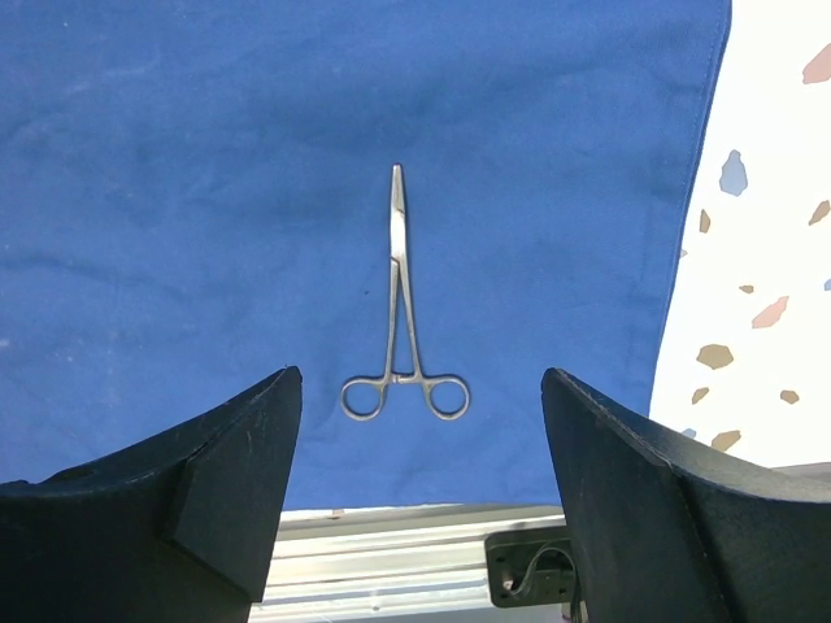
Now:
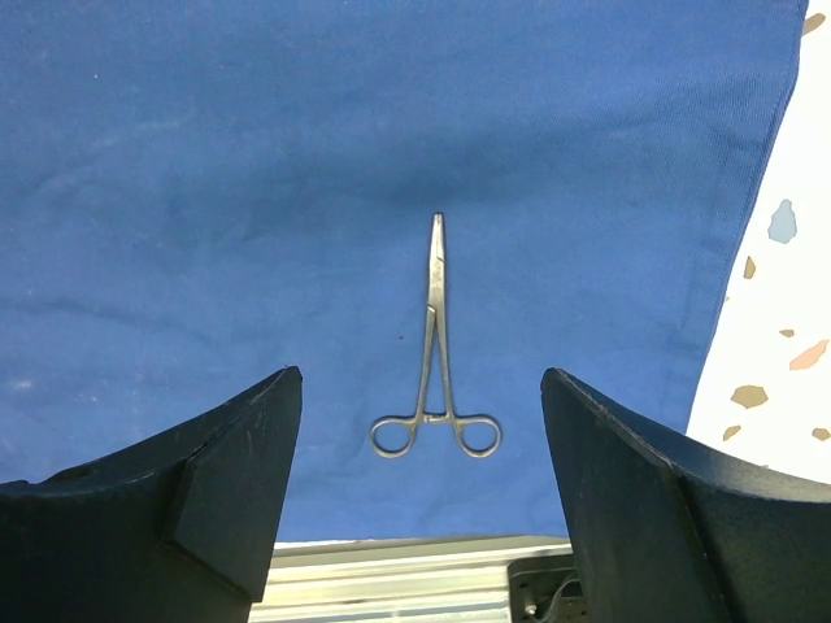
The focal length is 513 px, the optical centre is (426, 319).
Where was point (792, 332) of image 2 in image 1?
[752, 288]
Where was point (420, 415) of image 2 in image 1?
[388, 375]
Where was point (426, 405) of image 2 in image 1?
[394, 364]
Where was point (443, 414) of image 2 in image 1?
[411, 374]
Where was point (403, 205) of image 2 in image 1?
[361, 154]
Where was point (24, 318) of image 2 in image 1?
[0, 273]
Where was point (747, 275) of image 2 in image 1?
[703, 229]
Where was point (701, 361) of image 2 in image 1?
[663, 316]
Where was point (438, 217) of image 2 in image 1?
[397, 168]
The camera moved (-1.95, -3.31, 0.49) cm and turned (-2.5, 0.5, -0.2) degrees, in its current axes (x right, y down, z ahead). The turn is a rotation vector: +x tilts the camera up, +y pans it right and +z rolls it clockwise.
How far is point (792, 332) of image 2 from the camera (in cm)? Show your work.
Same point in image 1: (752, 288)
Lens distortion: small
Corrected for the turn = (752, 288) rotated by (2.5, -0.5, 0.2) degrees = (747, 267)
Disparity in y = 267 - 332 = -65 px
Pixels from centre = 267 - 319 = -52 px
Depth = (focal length * move down - pixels from centre * move ahead) / disparity = (513 * (-3.31) - (-52) * 0.49) / (-65) = (-1698.03 - (-25.48)) / (-65) = -1672.55 / (-65) = 25.7 cm
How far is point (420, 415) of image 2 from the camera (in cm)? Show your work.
Same point in image 1: (388, 375)
Lens distortion: small
Corrected for the turn = (388, 375) rotated by (2.5, -0.5, 0.2) degrees = (383, 352)
Disparity in y = 352 - 415 = -63 px
Pixels from centre = 352 - 319 = 33 px
Depth = (focal length * move down - pixels from centre * move ahead) / disparity = (513 * (-3.31) - 33 * 0.49) / (-63) = (-1698.03 - 16.17) / (-63) = -1714.2 / (-63) = 27.2 cm
